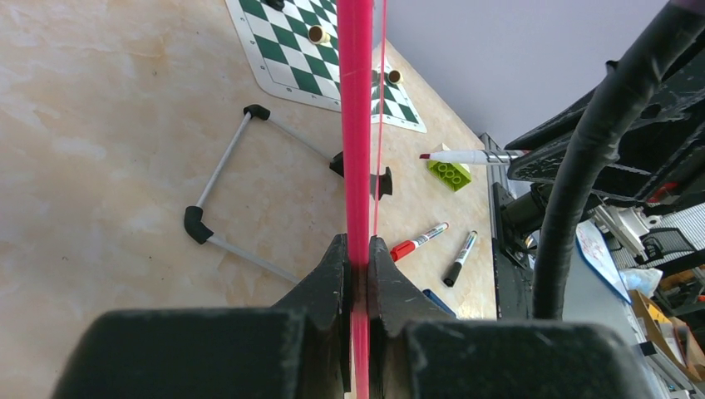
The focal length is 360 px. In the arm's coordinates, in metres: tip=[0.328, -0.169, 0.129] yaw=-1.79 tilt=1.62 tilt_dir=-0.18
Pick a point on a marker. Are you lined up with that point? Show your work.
Marker: pixel (405, 248)
Going straight down, the gripper lands at: (242, 336)
Gap right in the image: about 0.148 m
Gap up in the image: about 0.129 m
Image right, in the arm's axes = (cos(yaw), sin(yaw)) = (cos(-1.79), sin(-1.79)) = (-0.217, -0.976)
Image up, in the arm's axes = (-sin(yaw), cos(yaw)) = (0.976, -0.217)
Move = gap right * image right + gap up * image up = 0.148 * (-0.217, -0.976) + 0.129 * (0.976, -0.217) = (0.094, -0.172) m
Target = tip + move = (0.328, -0.169) + (0.094, -0.172) = (0.422, -0.341) m
Length of the move = sqrt(0.094^2 + (-0.172)^2) = 0.196 m
Lined up (within 0.02 m)? 0.196 >= 0.02, so no
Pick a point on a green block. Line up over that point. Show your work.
Green block: pixel (451, 174)
Going straight down, the gripper lands at: (242, 336)
Gap right in the image: about 0.261 m
Gap up in the image: about 0.315 m
Image right, in the arm's axes = (cos(yaw), sin(yaw)) = (cos(-1.79), sin(-1.79)) = (-0.217, -0.976)
Image up, in the arm's axes = (-sin(yaw), cos(yaw)) = (0.976, -0.217)
Move = gap right * image right + gap up * image up = 0.261 * (-0.217, -0.976) + 0.315 * (0.976, -0.217) = (0.251, -0.323) m
Target = tip + move = (0.328, -0.169) + (0.251, -0.323) = (0.579, -0.492) m
Length of the move = sqrt(0.251^2 + (-0.323)^2) = 0.409 m
Lined up before moving (within 0.02 m)? 0.409 >= 0.02, so no
